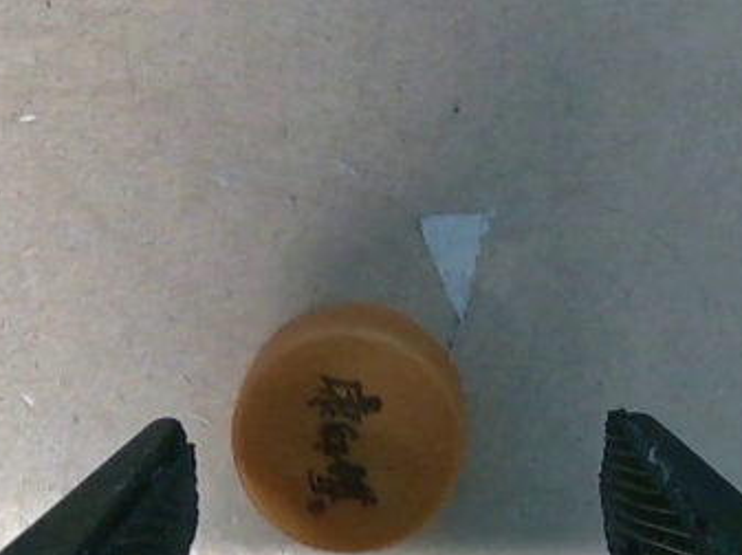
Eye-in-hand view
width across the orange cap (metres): 0.03
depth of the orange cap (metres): 0.11
